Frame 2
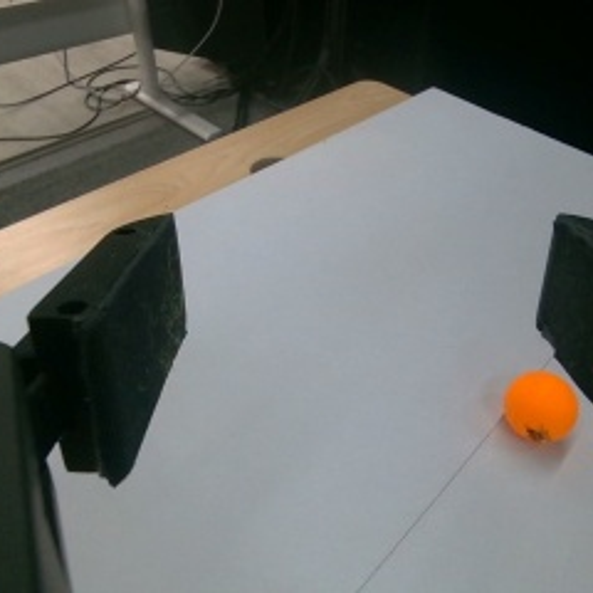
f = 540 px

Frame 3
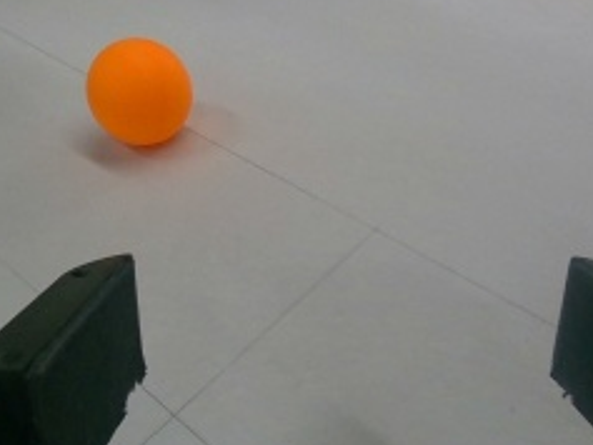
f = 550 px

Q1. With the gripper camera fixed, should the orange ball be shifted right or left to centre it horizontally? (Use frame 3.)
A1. right

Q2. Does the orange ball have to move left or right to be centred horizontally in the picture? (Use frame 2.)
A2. left

